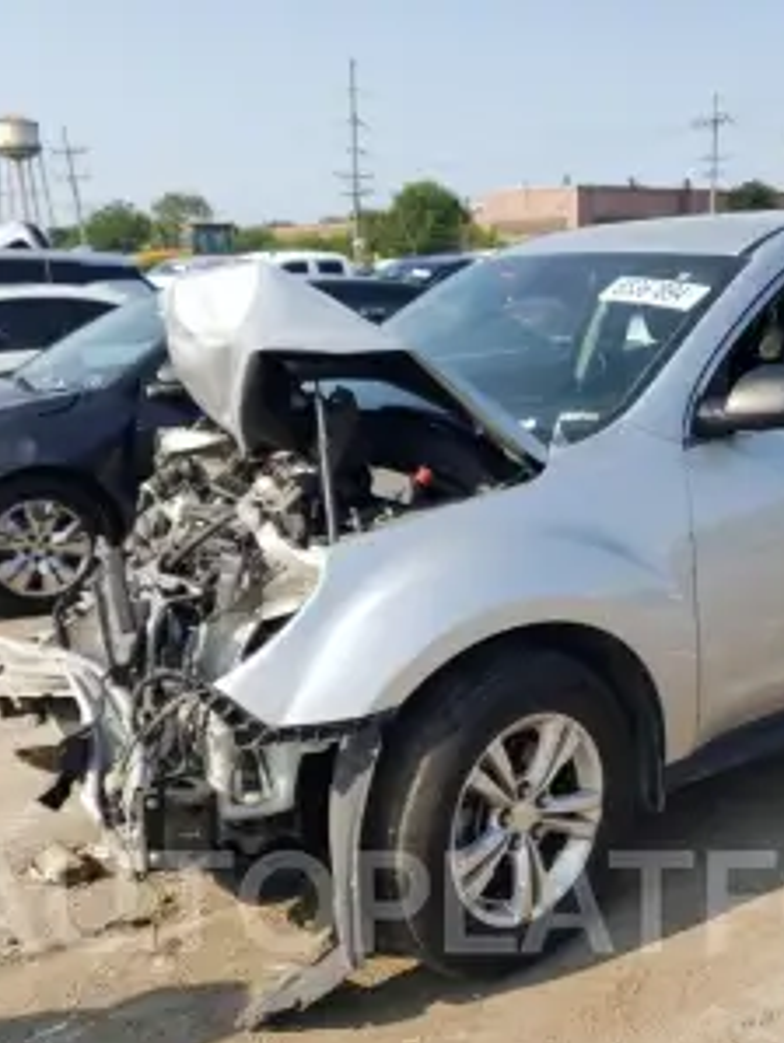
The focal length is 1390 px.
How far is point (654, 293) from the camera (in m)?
4.004
